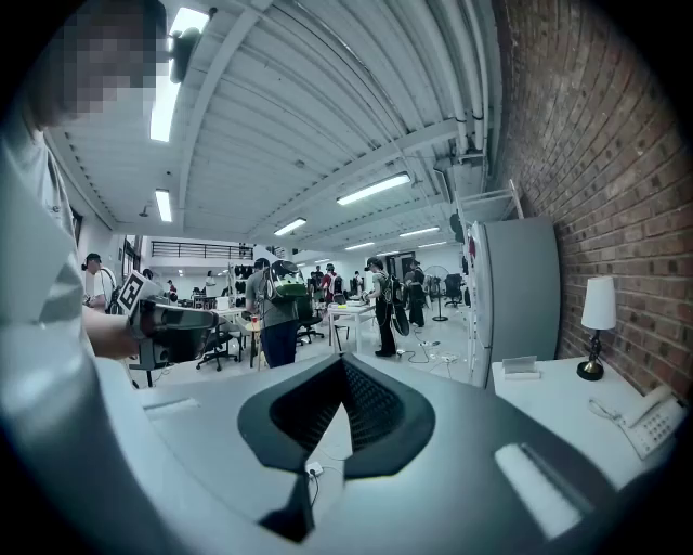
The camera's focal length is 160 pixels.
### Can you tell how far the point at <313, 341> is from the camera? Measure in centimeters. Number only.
314.7

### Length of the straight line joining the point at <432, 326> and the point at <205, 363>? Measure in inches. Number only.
178.5

